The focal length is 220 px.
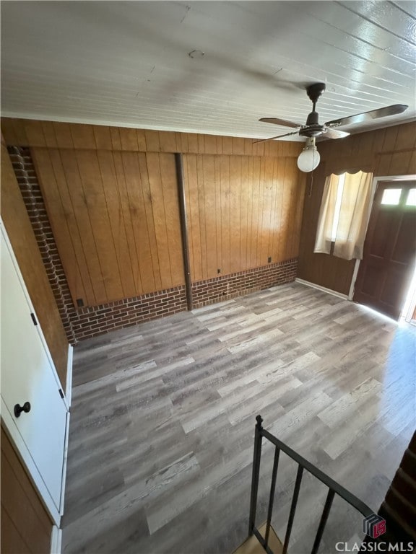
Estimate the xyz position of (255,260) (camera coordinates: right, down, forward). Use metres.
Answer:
(0.94, -0.32, 4.30)

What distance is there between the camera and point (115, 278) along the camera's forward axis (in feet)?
10.4

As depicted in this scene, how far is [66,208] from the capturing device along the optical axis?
8.78 feet

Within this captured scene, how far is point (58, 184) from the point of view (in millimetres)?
2584

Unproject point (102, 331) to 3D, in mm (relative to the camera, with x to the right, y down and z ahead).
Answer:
(-1588, 818, 3248)

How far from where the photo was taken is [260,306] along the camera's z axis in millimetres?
3904

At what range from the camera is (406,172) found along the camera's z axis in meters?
3.01

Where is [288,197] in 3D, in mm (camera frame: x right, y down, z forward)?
(1577, -1563, 4238)

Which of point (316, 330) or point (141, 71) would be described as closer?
point (141, 71)

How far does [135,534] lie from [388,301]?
409 centimetres

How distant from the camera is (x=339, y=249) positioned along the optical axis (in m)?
3.93

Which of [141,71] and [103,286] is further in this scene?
[103,286]

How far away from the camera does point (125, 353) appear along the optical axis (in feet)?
9.43

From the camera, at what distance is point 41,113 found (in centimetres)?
222

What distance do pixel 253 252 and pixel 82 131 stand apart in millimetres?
3144

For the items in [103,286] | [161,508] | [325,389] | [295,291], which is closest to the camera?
[161,508]

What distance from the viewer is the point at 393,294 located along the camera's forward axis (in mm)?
3359

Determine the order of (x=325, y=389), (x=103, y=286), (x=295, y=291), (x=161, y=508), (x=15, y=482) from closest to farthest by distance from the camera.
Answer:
1. (x=15, y=482)
2. (x=161, y=508)
3. (x=325, y=389)
4. (x=103, y=286)
5. (x=295, y=291)

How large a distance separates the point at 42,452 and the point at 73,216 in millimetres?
2411

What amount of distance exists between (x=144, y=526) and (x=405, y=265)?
4142 mm

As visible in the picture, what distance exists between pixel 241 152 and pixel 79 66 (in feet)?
8.37

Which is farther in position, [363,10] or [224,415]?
[224,415]

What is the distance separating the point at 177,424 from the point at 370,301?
3602mm
